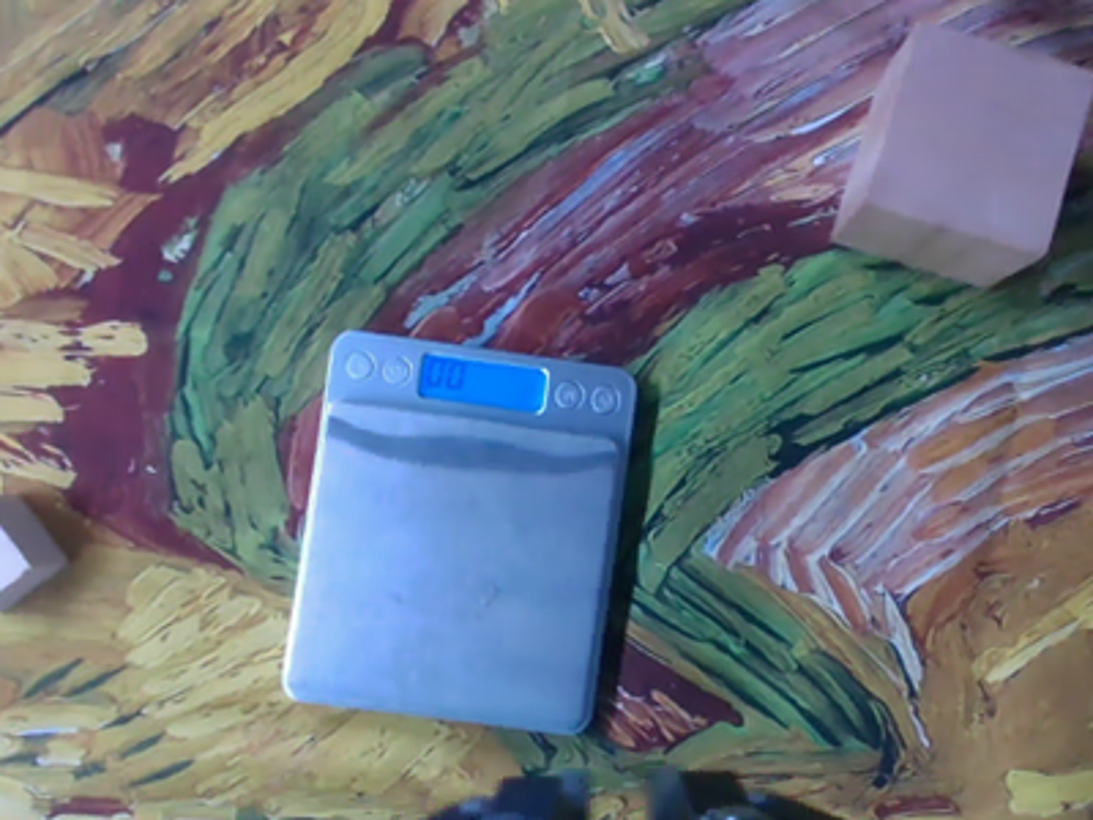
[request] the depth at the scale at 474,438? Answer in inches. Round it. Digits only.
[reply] 16
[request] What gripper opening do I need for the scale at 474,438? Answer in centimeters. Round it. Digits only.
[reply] 10
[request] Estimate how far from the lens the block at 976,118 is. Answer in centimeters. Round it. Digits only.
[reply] 38
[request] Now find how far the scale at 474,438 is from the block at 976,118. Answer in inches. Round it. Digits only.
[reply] 7
